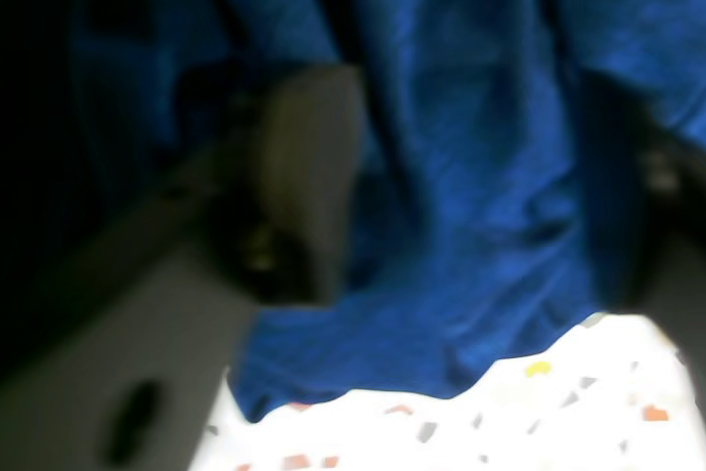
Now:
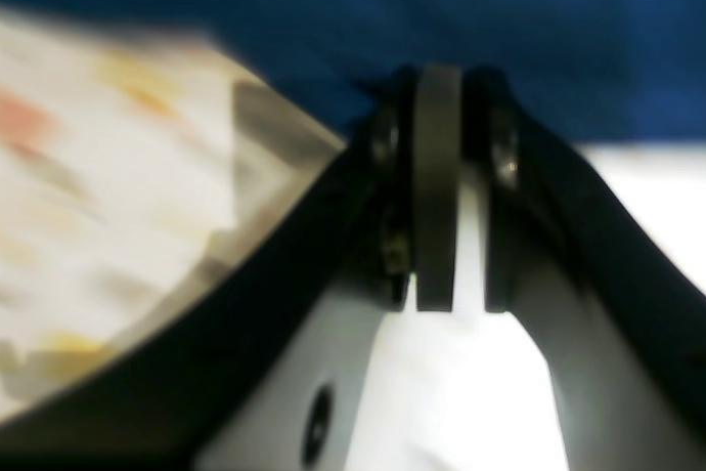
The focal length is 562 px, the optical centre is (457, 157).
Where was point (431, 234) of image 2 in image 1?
moved
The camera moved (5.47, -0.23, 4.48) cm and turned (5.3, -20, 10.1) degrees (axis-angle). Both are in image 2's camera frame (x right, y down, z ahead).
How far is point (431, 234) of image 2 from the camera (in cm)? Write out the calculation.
Match in image 1: it moved, so can't triangulate
Estimated depth: about 9.4 cm
